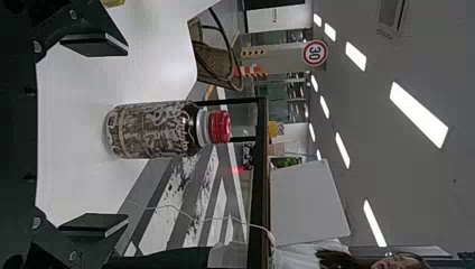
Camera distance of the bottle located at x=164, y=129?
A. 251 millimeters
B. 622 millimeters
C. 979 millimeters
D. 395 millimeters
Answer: A
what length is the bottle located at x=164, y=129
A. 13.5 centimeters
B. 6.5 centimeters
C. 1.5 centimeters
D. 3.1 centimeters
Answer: A
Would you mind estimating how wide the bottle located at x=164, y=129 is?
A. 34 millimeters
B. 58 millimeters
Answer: B
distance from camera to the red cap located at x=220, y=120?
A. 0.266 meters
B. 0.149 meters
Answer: A
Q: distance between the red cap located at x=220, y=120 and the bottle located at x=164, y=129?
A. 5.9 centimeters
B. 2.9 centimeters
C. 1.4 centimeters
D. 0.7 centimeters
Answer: A
